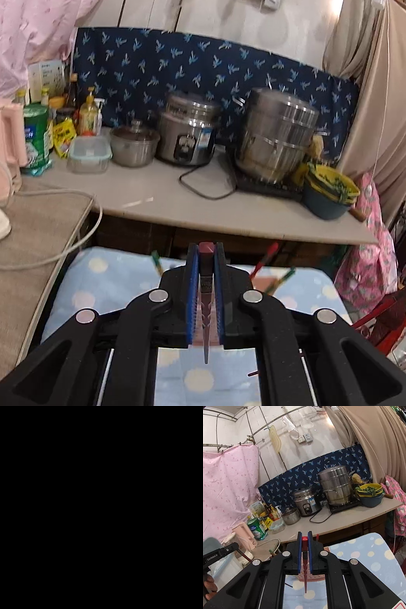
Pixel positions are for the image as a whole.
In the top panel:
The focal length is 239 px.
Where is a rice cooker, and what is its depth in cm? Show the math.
Location: (187, 134)
Opposite edges: (180, 166), (193, 96)
Size in pixels = √((193 - 180)² + (166 - 96)²) = 71 px
True size ≈ 26.5 cm
Distance from the camera = focal length · true size / size in pixels = 239 · 26.5 / 71 = 89.2 cm
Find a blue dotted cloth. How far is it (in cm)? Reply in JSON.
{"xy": [96, 284], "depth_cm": 43.6}
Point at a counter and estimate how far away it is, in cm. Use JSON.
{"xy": [166, 203], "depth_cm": 69.7}
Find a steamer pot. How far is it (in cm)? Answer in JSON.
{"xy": [277, 134], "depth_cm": 77.5}
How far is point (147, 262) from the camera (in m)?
0.531
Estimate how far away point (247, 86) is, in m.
1.028
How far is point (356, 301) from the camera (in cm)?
90.7
